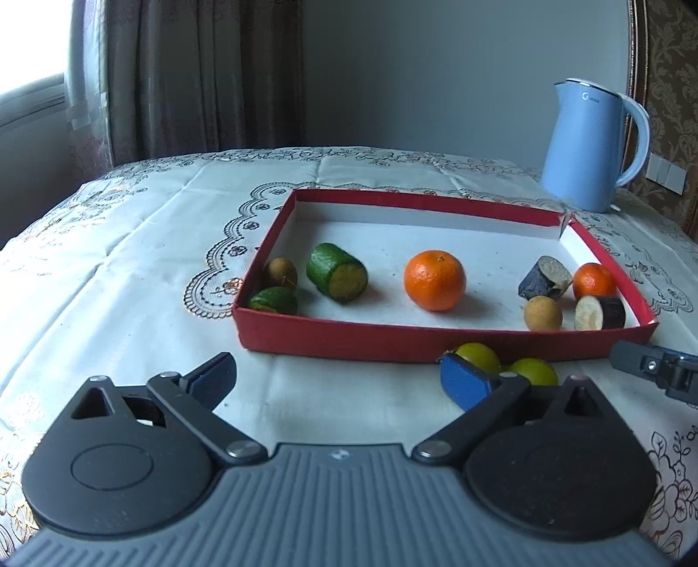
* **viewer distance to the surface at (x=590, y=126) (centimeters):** 38.3
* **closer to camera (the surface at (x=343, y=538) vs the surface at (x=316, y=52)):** surface at (x=343, y=538)
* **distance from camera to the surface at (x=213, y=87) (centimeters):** 78.3
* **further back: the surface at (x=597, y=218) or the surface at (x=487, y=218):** surface at (x=597, y=218)
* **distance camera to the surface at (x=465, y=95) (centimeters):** 97.9
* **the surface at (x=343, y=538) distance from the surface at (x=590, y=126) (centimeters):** 62.1
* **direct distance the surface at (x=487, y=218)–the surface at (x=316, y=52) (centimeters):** 115.4
